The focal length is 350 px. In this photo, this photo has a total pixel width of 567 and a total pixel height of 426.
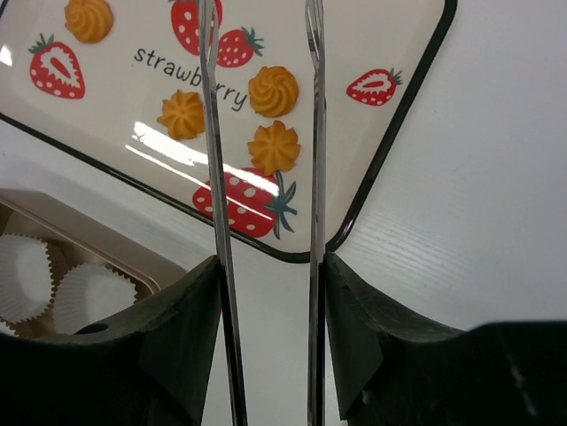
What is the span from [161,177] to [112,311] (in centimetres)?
12.2

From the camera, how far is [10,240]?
294mm

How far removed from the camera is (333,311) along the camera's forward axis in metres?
0.114

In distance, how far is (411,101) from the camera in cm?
26.9

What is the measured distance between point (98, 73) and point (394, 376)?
0.344 meters

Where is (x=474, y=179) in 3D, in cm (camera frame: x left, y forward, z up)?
(-15.0, 27.6, 2.8)

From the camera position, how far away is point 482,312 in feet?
0.899

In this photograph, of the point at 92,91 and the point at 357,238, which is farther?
the point at 92,91

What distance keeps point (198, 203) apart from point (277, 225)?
6.9 centimetres

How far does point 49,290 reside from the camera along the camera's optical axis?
0.295 metres

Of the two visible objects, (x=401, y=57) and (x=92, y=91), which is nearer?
(x=401, y=57)

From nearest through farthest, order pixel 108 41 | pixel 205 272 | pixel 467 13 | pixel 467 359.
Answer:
1. pixel 467 359
2. pixel 205 272
3. pixel 467 13
4. pixel 108 41

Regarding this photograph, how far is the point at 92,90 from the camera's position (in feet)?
1.002

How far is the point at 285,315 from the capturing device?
0.290m

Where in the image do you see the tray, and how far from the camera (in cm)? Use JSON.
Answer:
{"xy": [416, 36], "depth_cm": 27.6}

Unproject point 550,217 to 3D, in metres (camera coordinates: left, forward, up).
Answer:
(-0.207, 0.270, -0.002)

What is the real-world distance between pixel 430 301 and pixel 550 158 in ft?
0.478

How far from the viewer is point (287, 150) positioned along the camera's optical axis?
287 millimetres
